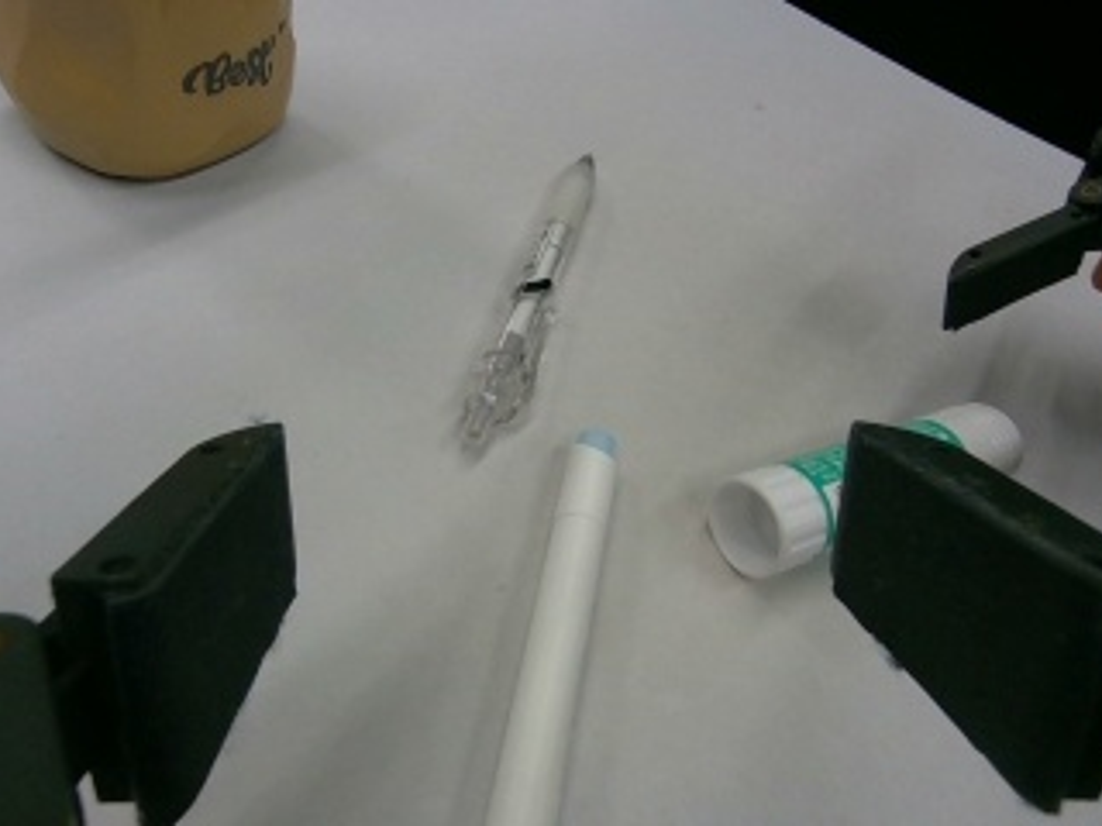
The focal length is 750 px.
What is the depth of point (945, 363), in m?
0.269
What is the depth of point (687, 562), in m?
0.186
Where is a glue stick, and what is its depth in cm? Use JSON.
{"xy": [776, 507], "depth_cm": 17.3}
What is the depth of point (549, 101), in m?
0.319
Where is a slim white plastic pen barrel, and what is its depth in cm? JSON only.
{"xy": [549, 679], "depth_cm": 14.9}
